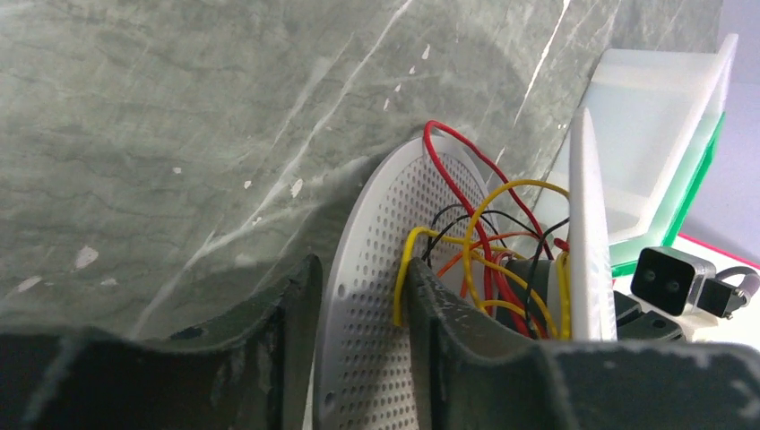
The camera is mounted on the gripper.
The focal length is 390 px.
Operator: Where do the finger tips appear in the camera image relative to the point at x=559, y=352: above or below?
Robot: In the camera image, the finger tips are above the point at x=559, y=352.
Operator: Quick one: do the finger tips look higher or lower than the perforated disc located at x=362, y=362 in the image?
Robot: In the image, the finger tips appear higher than the perforated disc located at x=362, y=362.
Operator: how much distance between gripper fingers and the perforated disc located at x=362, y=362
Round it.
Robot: Measured at the fingertips, my distance to the perforated disc located at x=362, y=362 is 0.04 m.
